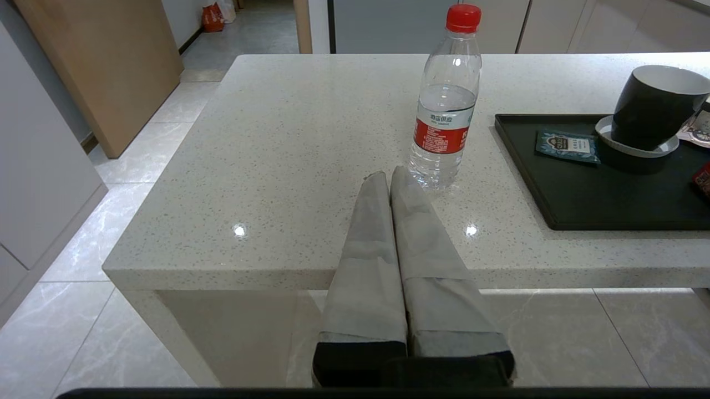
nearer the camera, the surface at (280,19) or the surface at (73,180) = The surface at (73,180).
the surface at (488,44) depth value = 1.77 m.
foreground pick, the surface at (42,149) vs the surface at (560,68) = The surface at (560,68).
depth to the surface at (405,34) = 1.68 m.
